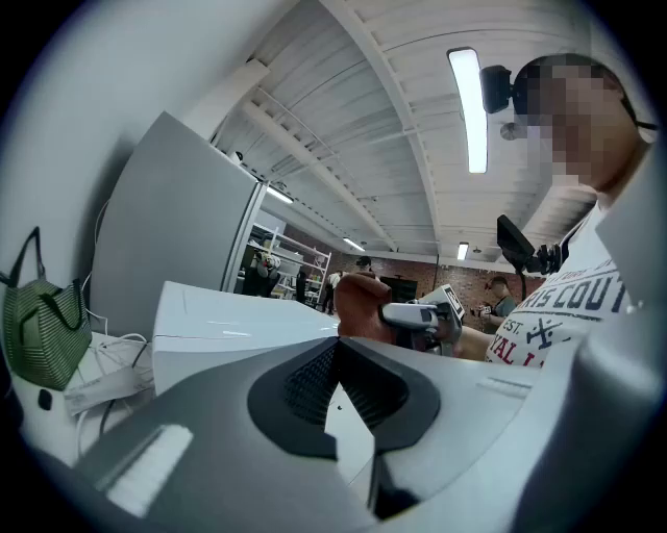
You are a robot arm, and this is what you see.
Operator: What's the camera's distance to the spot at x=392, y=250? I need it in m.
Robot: 4.60
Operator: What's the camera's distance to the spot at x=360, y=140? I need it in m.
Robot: 1.73
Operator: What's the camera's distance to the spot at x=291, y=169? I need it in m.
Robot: 2.62
